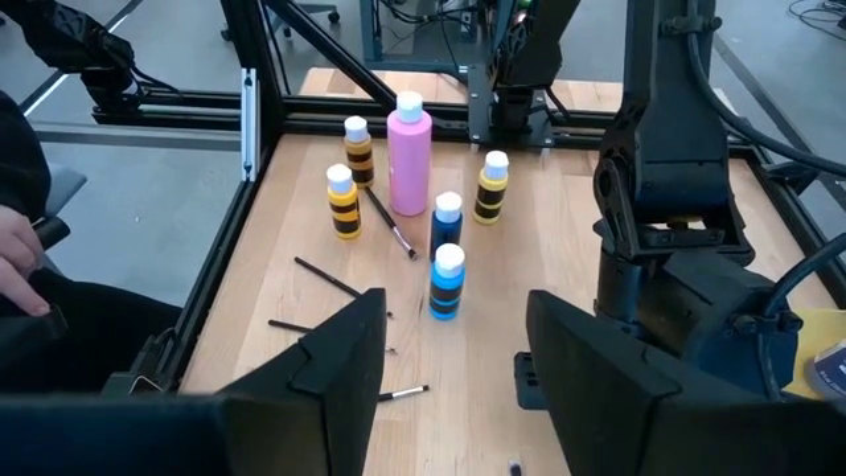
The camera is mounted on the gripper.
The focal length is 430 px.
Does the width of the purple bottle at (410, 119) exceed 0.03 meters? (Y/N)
Y
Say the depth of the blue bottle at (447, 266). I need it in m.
0.403
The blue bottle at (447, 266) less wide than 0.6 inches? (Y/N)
N
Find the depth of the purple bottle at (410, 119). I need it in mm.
460
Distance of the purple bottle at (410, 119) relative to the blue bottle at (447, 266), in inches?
6.6
